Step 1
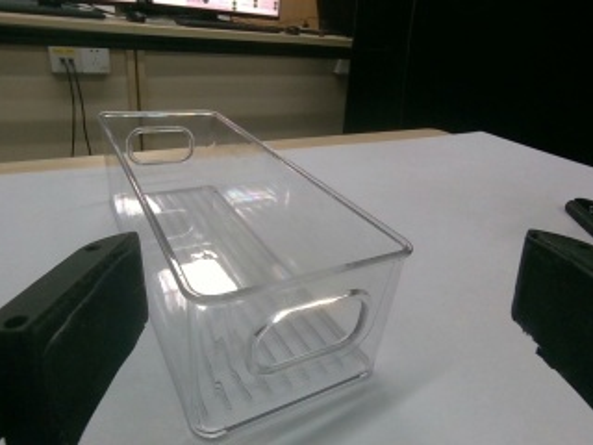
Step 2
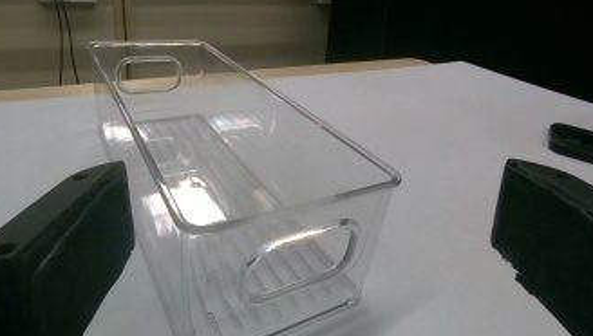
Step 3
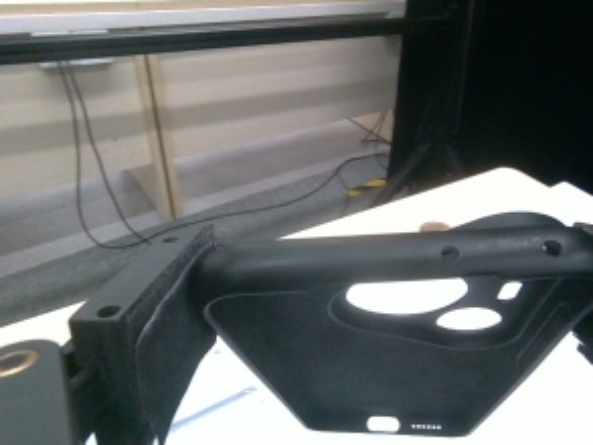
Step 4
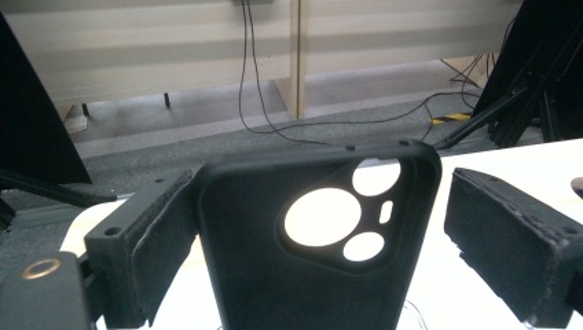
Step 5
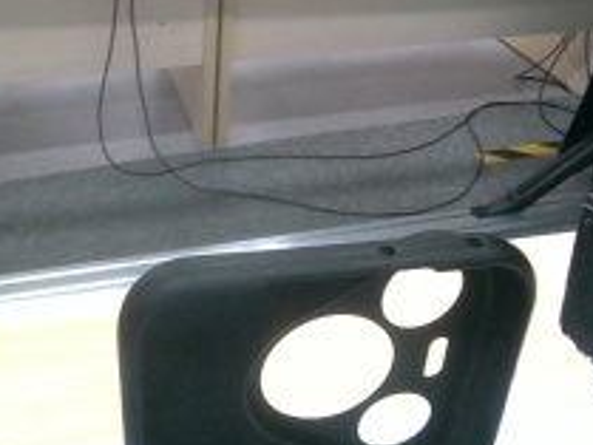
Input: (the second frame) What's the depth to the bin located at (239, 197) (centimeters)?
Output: roughly 27.8 centimeters
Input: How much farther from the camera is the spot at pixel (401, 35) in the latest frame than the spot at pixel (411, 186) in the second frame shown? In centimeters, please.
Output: 124.1 centimeters
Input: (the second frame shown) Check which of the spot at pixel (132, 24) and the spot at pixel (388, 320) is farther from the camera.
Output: the spot at pixel (132, 24)
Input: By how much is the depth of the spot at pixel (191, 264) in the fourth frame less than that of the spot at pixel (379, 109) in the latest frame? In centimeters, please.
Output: 160.0 centimeters
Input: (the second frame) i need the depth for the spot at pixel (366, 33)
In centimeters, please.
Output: roughly 157.5 centimeters
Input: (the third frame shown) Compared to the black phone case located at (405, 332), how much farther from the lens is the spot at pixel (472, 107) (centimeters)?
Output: roughly 137.4 centimeters
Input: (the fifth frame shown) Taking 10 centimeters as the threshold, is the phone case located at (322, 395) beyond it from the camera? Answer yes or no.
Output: yes
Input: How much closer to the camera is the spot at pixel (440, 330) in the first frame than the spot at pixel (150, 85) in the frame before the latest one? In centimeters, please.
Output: 100.2 centimeters
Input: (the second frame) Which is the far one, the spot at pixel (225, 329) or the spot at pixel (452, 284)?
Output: the spot at pixel (452, 284)
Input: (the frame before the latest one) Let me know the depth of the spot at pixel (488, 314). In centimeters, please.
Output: roughly 21.4 centimeters
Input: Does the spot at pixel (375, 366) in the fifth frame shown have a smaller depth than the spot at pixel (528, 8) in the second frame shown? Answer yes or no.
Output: yes
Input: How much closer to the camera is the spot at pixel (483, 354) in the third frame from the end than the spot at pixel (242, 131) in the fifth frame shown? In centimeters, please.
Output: 158.1 centimeters
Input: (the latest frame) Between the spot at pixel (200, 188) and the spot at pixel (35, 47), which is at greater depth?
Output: the spot at pixel (200, 188)
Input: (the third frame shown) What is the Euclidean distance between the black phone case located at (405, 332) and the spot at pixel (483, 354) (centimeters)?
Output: roughly 2.0 centimeters
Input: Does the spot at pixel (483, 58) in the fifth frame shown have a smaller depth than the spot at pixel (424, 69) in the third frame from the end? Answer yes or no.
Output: no
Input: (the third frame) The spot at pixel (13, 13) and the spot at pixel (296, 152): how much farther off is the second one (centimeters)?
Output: roughly 105.6 centimeters
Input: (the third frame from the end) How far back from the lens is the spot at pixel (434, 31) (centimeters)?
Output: roughly 131.8 centimeters
